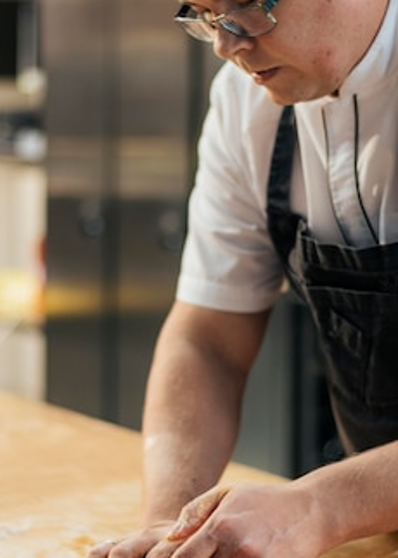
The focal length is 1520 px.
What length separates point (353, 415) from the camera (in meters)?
2.14

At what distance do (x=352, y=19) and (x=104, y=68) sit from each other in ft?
8.57

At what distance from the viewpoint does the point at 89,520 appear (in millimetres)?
2090

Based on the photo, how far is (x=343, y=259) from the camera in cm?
201

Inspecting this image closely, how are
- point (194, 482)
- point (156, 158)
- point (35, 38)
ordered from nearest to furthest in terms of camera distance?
1. point (194, 482)
2. point (156, 158)
3. point (35, 38)

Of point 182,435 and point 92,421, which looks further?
point 92,421

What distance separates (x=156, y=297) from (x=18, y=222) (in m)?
1.35

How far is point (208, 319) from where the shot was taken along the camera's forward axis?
2.25 meters

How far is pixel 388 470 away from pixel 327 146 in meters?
0.53

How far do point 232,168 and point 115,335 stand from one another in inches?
90.1

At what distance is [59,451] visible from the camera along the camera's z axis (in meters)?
2.42

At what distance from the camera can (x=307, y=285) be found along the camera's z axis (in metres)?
2.10

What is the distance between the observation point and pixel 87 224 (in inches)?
174

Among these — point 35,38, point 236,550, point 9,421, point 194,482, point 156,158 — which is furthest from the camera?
point 35,38

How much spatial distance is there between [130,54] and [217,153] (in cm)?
214

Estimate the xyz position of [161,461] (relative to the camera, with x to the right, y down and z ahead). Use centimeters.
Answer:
(-5, 25, 207)

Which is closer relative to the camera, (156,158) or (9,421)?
(9,421)

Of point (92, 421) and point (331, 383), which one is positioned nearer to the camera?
point (331, 383)

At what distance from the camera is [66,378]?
4.52 metres

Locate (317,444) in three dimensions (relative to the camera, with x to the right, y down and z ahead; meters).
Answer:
(0.31, 0.43, 3.94)

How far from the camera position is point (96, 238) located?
4.42 m

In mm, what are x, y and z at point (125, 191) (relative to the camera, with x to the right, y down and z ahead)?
(-211, -250, 4341)

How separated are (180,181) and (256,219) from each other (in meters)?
1.95
